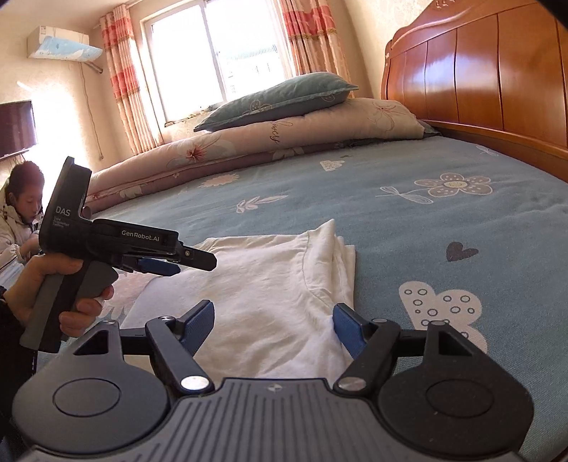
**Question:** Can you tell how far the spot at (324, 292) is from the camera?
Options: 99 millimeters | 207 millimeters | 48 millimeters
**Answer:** 207 millimeters

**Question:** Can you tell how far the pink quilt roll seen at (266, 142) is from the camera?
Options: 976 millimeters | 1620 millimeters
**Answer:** 976 millimeters

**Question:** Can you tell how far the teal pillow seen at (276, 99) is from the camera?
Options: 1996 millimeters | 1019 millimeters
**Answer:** 1019 millimeters

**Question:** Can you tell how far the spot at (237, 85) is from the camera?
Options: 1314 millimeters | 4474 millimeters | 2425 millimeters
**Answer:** 2425 millimeters

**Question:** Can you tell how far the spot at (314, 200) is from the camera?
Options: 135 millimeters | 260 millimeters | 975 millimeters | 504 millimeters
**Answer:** 504 millimeters

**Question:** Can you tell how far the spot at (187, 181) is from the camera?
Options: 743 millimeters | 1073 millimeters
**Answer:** 1073 millimeters

